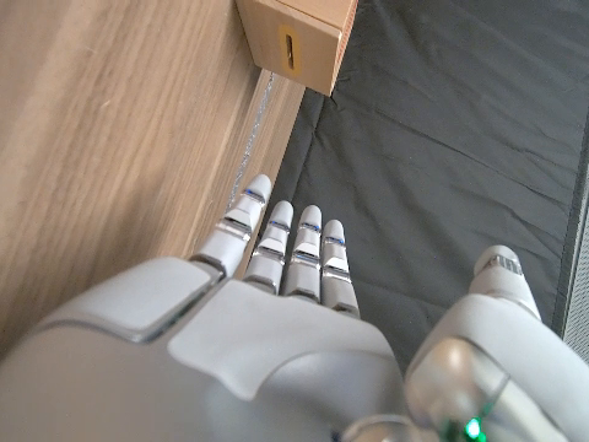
The distance between the lens and point (466,95) is 71.1 centimetres.
In this image, the depth of point (540,227) is roughly 67.7 centimetres.
From the lens, point (344,161) is about 66.9 centimetres away.
